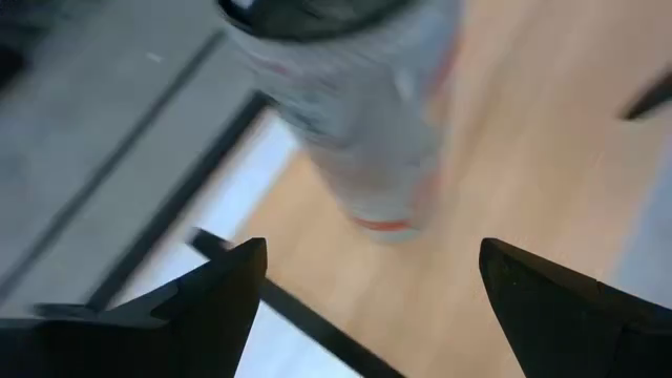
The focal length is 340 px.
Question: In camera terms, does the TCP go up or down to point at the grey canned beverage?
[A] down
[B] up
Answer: [B]

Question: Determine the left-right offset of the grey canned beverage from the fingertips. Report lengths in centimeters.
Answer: Left by 0.7cm

